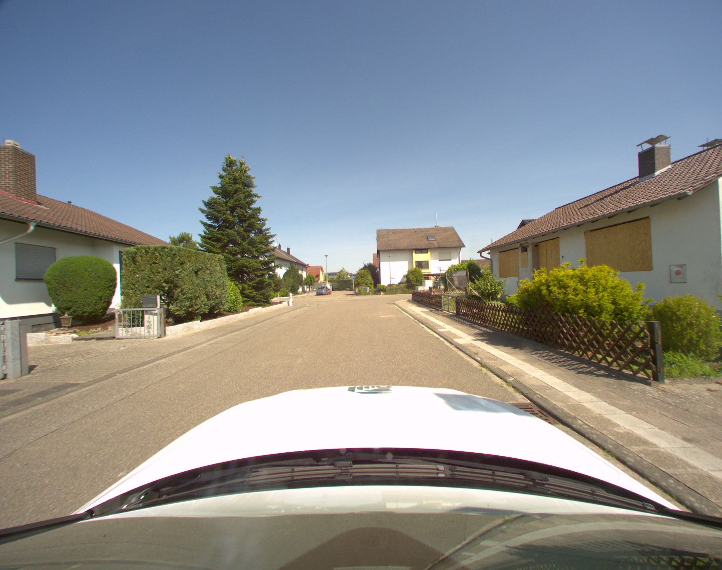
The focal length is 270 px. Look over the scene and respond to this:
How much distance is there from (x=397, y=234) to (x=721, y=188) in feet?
131

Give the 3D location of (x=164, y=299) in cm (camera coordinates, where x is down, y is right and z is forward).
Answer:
(57, -722, 968)

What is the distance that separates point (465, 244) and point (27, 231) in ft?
140

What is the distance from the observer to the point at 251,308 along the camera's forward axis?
14.9 meters

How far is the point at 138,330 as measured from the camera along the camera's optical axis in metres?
8.55

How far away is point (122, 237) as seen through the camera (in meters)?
12.0

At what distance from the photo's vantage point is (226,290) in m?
12.2

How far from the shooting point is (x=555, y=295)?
5.59 m

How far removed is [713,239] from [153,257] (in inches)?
622

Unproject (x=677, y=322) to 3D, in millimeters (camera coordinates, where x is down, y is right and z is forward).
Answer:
(631, 5015, 4354)

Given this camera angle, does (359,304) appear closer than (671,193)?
No

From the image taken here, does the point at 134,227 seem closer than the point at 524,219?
Yes

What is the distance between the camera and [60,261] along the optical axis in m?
10.4

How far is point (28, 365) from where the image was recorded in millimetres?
5119

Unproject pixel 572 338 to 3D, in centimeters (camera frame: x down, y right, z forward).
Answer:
(103, 387, 508)

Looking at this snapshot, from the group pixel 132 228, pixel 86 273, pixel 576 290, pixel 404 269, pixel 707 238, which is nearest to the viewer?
pixel 576 290

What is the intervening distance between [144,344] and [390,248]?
1447 inches

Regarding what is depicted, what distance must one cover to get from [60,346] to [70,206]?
12965 mm

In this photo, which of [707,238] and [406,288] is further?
[406,288]

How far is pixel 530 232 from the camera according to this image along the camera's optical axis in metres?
14.0

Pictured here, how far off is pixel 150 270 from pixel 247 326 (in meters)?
3.71

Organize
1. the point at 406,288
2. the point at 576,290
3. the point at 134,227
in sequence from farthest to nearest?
the point at 406,288 > the point at 134,227 > the point at 576,290

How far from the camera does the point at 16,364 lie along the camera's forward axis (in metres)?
4.95
